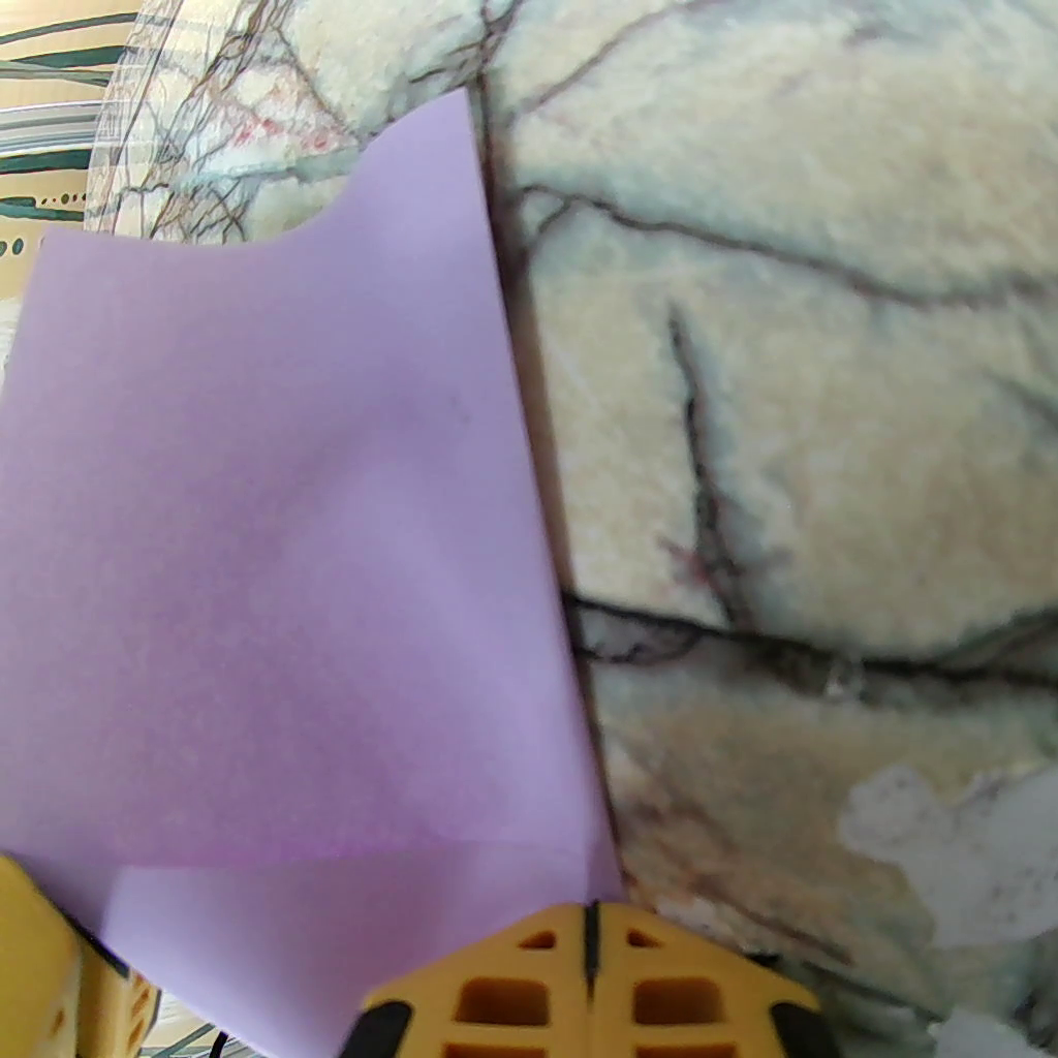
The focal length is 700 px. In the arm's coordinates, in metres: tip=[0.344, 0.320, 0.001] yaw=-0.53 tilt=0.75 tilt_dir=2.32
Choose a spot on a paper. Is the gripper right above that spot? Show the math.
Paper: pixel (296, 754)
Going straight down, the gripper lands at: (615, 880)
Error right in the picture ≈ -0.033 m
Error up in the picture ≈ 0.020 m
Picture right, in the arm's axes = (cos(yaw), sin(yaw)) = (cos(-0.53), sin(-0.53)) = (0.863, -0.506)
Picture up, in the arm's axes = (-sin(yaw), cos(yaw)) = (0.506, 0.863)
Move = error right × picture right + error up × picture up = -0.033 × (0.863, -0.506) + 0.020 × (0.506, 0.863) = (-0.018, 0.034) m
Goal = tip + move = (0.344, 0.320) + (-0.018, 0.034) = (0.326, 0.354) m
Length of the move = √((-0.018)² + 0.034²) = 0.038 m
Lined up (within 0.02 m)? 0.038 ≥ 0.02, so no
